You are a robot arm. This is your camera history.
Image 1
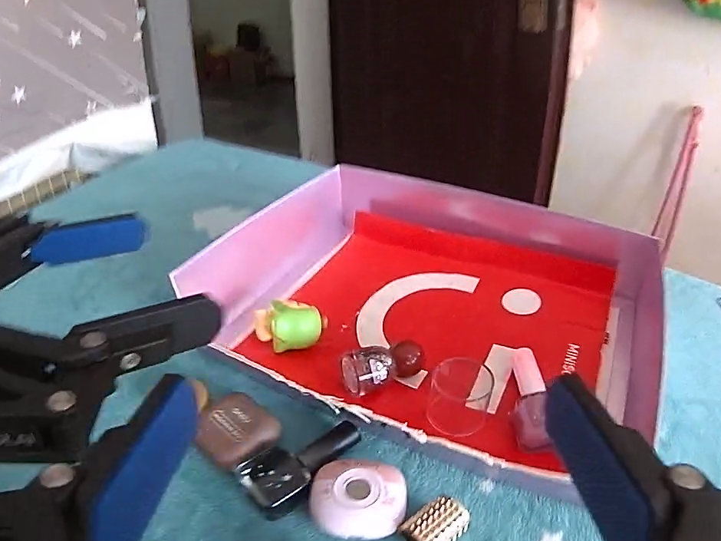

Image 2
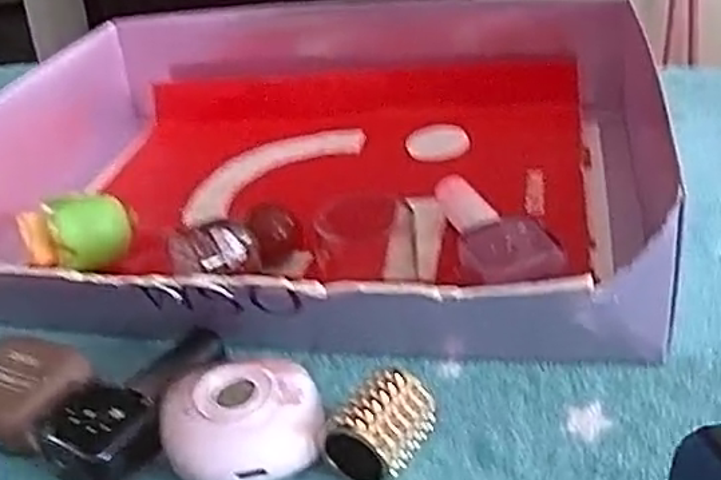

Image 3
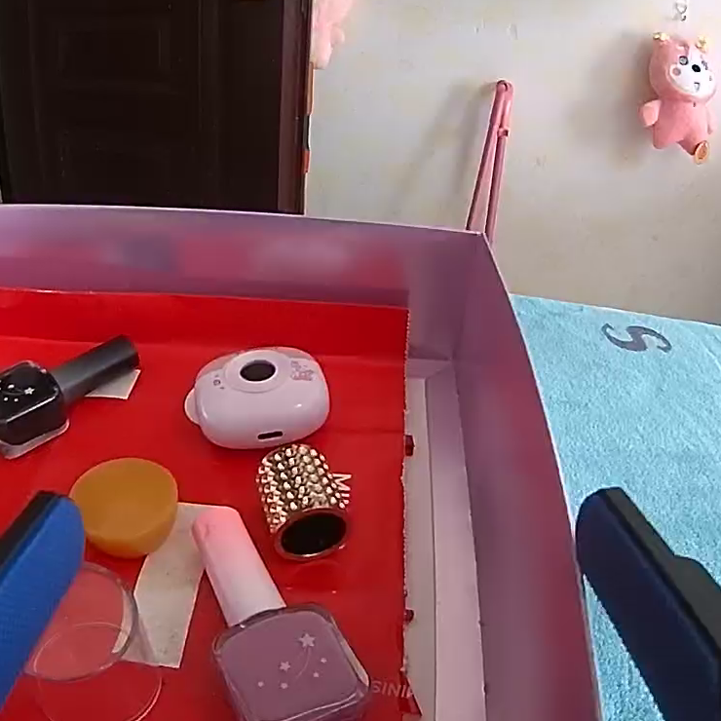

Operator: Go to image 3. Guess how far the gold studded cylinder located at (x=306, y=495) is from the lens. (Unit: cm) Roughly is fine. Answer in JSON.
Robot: {"estimate_cm": 17}
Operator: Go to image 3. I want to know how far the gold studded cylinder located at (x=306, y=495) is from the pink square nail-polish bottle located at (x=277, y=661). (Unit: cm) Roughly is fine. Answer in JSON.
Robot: {"estimate_cm": 5}
